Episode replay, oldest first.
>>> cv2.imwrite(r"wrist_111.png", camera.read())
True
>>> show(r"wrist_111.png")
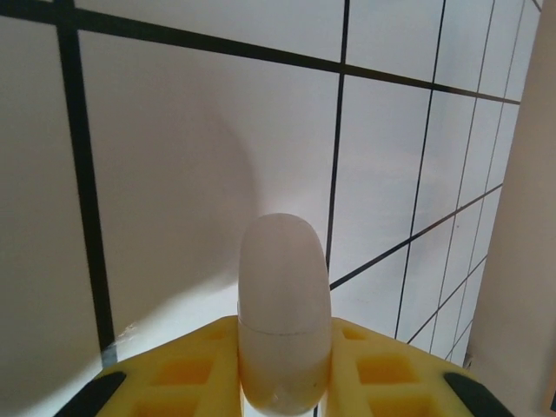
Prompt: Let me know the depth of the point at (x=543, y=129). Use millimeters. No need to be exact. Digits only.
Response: 452

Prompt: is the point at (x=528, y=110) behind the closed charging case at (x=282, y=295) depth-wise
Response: Yes

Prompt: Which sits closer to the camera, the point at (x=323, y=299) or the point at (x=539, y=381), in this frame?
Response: point at (x=323, y=299)

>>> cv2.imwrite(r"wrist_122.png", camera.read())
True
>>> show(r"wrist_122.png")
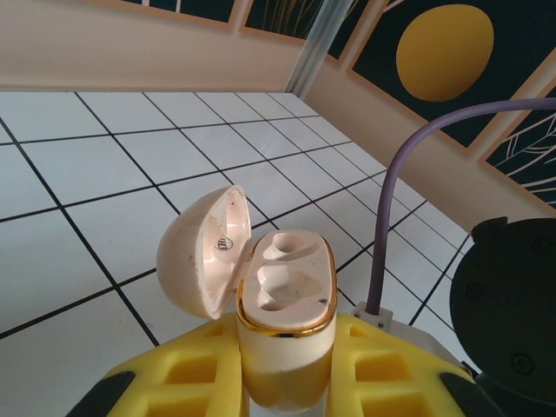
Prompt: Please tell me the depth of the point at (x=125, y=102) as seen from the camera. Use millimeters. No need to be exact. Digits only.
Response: 490

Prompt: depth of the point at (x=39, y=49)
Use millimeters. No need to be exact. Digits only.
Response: 436

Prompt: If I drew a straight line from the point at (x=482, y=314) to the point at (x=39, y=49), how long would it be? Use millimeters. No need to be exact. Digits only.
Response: 548

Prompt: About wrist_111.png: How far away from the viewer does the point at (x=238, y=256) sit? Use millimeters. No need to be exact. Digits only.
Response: 118

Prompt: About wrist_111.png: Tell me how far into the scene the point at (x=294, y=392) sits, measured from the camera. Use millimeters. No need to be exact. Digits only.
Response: 69

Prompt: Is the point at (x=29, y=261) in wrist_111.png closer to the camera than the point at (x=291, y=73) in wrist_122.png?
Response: Yes

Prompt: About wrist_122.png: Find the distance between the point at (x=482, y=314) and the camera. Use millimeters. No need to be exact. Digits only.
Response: 120

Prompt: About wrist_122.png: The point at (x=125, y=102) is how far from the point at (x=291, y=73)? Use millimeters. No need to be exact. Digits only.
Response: 478

